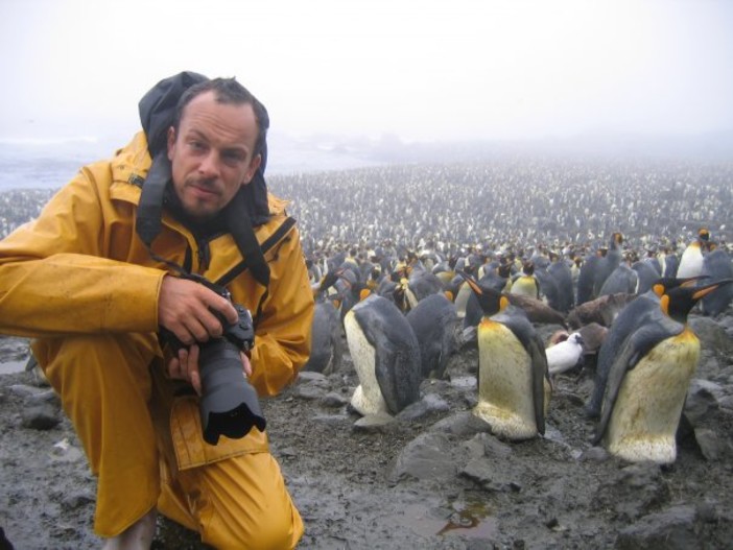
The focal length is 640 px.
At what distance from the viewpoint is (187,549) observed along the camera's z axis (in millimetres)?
1962

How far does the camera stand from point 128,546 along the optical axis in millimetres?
1703

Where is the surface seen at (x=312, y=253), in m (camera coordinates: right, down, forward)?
(-1.31, -0.53, 15.53)

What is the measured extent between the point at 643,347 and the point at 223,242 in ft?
6.76

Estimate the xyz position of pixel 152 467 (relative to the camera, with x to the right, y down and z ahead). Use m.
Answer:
(-0.58, 0.52, 1.74)

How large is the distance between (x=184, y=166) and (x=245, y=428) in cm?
74

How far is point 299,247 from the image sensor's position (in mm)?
2074

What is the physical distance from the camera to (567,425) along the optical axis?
3539mm

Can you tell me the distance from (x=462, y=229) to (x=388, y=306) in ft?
63.0

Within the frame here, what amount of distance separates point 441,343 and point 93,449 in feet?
11.3

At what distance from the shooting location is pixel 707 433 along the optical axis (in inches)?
114

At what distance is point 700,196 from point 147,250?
28414 mm

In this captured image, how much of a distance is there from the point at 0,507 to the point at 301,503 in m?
1.10

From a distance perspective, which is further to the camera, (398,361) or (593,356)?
(593,356)

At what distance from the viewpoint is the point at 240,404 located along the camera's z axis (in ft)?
4.74

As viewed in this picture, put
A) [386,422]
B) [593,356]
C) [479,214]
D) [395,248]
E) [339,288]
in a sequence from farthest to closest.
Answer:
[479,214] → [395,248] → [339,288] → [593,356] → [386,422]

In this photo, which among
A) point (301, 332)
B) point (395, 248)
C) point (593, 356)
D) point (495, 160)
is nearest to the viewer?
point (301, 332)

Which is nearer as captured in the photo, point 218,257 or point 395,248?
point 218,257

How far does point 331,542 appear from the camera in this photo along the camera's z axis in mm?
2184

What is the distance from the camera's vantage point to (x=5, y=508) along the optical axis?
2350 mm

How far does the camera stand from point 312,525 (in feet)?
7.52

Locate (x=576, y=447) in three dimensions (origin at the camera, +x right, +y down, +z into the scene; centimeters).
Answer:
(106, 87, 323)

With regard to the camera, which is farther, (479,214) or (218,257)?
(479,214)
